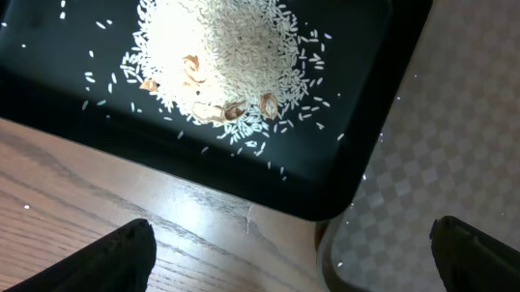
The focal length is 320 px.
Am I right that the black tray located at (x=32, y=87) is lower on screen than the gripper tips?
No.
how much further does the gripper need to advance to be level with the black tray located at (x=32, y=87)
Still 0.132 meters.
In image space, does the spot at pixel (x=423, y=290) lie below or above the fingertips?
In the image, the spot at pixel (x=423, y=290) is below the fingertips.
